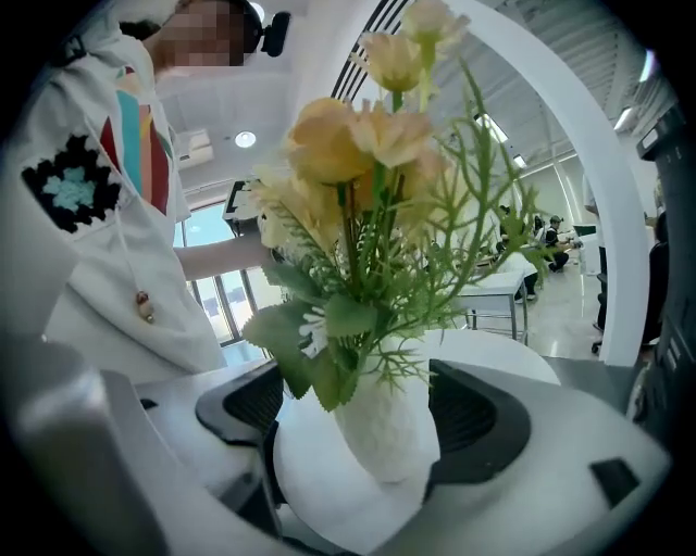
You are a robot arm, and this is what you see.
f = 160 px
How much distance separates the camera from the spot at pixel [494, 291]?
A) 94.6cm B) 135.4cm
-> A) 94.6cm
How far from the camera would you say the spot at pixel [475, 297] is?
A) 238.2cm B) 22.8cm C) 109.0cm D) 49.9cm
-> C) 109.0cm
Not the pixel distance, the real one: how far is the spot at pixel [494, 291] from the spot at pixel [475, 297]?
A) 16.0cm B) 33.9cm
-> A) 16.0cm
